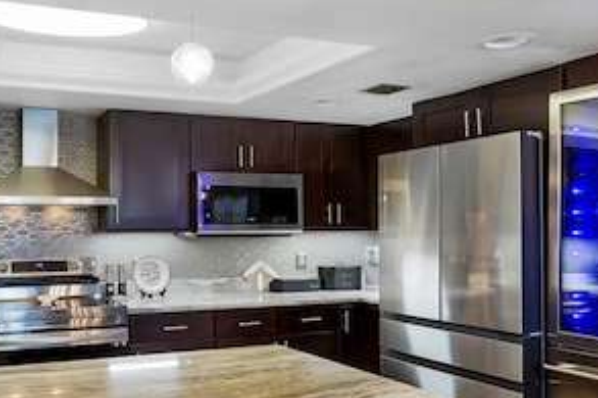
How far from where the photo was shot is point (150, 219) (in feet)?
14.0

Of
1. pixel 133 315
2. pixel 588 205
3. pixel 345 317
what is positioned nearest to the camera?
pixel 588 205

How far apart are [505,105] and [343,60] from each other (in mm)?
894

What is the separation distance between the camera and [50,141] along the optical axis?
404 cm

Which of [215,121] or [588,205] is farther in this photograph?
[215,121]

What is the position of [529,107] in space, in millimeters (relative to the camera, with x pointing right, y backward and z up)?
(1062, -3439, 434)

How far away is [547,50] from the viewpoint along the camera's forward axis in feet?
10.1

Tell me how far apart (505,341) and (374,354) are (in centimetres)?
153

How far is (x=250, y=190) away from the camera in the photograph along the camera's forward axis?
4.60m

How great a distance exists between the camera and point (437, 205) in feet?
11.5

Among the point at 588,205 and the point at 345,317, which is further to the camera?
the point at 345,317

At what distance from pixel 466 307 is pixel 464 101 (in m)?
1.15

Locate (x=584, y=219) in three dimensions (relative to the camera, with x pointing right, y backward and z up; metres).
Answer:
(1.18, -3.10, -0.09)

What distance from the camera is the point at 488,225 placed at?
10.7ft

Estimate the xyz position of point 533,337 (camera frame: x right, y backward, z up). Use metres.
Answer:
(1.00, -3.16, -0.62)

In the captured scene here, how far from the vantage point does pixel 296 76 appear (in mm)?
3593

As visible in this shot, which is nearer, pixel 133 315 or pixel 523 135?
pixel 523 135

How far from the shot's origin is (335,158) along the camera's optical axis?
504 centimetres

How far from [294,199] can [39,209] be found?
178cm

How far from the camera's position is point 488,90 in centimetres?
366

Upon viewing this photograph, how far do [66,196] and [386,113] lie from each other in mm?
2216

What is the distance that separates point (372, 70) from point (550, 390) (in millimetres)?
1658

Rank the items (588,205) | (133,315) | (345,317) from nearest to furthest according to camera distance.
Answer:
(588,205) < (133,315) < (345,317)
